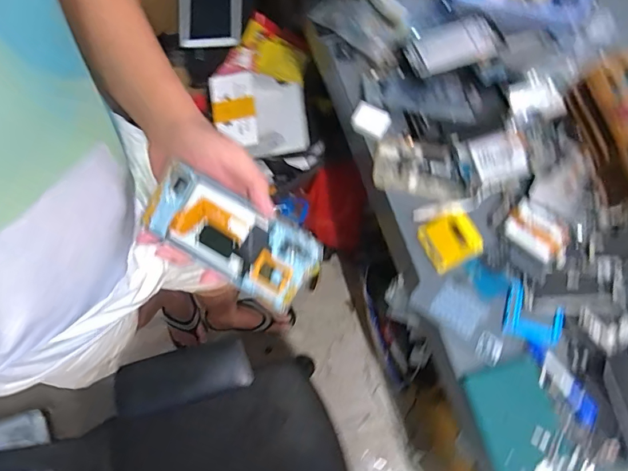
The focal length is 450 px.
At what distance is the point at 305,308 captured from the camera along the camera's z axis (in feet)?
4.473

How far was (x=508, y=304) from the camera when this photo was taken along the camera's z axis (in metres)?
0.669

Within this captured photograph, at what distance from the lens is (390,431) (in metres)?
1.251

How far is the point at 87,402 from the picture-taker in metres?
1.242

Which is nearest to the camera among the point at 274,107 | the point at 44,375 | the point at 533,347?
the point at 44,375

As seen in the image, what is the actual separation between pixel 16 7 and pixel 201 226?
22.0cm

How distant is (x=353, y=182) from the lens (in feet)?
3.962

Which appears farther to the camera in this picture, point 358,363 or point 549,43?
point 358,363

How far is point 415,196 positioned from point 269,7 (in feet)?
3.023

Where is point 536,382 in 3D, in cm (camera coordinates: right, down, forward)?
(32.0, 21.3, 63.6)

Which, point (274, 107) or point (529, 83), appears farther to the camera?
point (274, 107)

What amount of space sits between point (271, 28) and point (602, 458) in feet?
3.590

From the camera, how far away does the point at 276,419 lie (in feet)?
2.932

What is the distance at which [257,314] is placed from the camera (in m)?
1.287

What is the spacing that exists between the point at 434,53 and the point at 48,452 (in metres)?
0.939

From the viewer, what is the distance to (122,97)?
0.408 meters

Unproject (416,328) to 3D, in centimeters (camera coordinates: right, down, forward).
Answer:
(26.5, 24.2, 114.6)

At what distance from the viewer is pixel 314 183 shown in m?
1.119

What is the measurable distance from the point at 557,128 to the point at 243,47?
75.0cm

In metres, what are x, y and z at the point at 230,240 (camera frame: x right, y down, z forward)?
(-0.077, 0.006, 0.414)

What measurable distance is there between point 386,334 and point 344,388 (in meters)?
0.256

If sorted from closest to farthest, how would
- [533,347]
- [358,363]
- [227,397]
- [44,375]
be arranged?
[44,375]
[533,347]
[227,397]
[358,363]

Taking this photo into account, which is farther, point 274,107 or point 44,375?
point 274,107
